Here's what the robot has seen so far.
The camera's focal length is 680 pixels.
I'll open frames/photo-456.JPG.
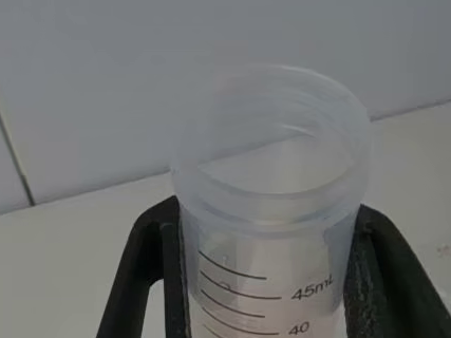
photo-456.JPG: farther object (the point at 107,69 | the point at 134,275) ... The point at 107,69.
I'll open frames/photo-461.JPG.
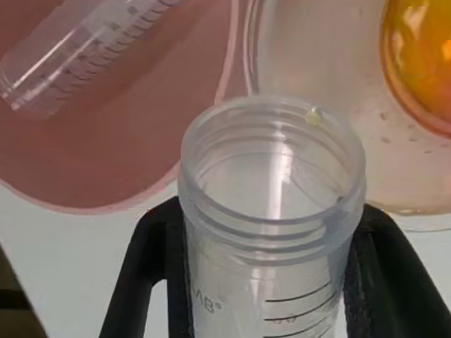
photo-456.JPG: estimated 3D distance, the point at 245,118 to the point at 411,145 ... 39.7 centimetres.
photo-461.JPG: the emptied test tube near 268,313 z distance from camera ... 11.5 centimetres.
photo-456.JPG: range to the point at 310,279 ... 11.2 centimetres.
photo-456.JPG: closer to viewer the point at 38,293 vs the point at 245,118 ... The point at 245,118.
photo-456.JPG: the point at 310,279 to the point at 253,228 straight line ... 1.5 centimetres.
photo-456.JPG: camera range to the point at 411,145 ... 49.4 centimetres.
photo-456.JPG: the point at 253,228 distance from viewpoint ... 10.5 centimetres.
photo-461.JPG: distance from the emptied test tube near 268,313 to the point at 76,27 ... 18.7 centimetres.
